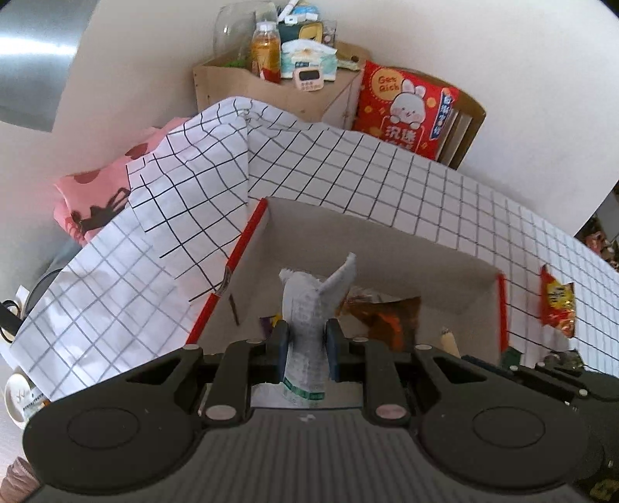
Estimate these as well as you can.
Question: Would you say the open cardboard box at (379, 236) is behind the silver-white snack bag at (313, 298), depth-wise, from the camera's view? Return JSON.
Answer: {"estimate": true}

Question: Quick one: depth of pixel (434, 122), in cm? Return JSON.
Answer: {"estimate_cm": 89}

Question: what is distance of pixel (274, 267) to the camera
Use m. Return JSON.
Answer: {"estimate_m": 0.37}

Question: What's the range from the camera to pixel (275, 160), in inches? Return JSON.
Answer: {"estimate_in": 20}

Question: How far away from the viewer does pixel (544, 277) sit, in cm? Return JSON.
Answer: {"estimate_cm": 35}

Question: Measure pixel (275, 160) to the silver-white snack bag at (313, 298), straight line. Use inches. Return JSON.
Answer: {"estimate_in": 16}

